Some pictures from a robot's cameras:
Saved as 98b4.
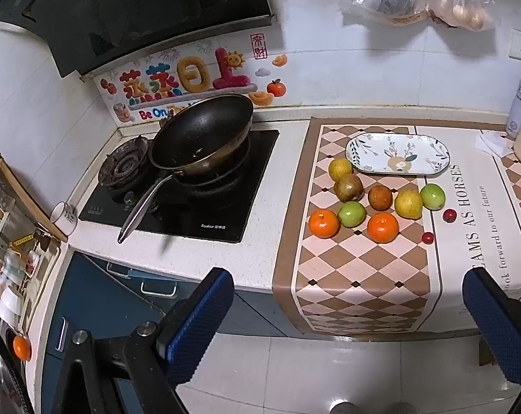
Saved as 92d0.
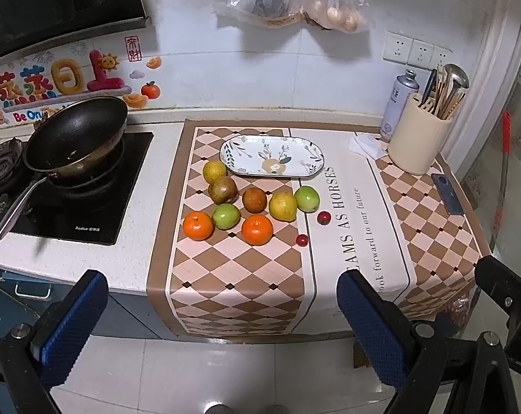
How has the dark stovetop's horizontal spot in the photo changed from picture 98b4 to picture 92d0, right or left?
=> left
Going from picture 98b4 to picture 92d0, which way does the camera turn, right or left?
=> right
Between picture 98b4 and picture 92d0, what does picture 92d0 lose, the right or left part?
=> left
